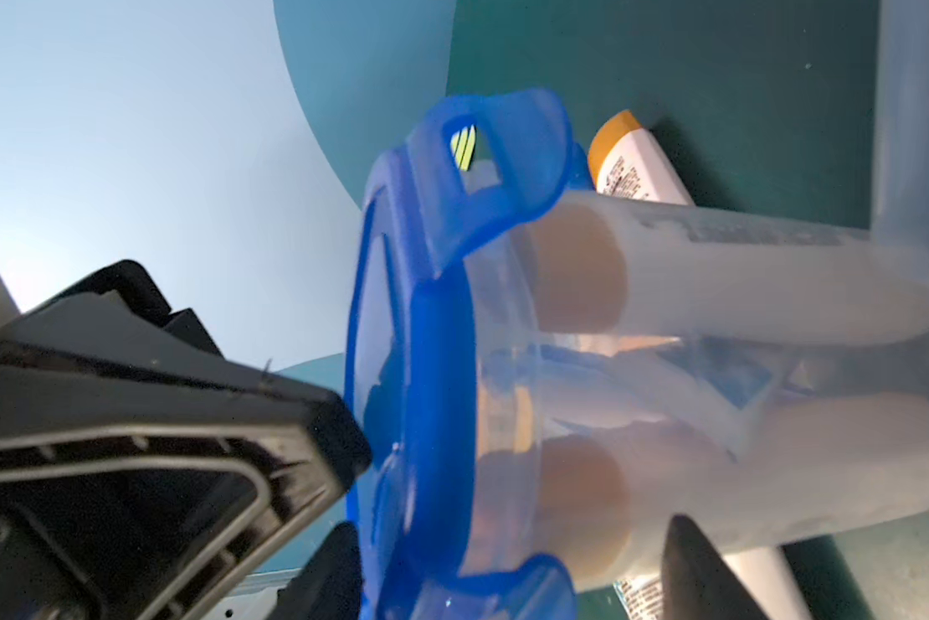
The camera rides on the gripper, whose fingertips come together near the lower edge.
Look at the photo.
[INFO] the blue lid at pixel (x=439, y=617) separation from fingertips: 1.7 centimeters
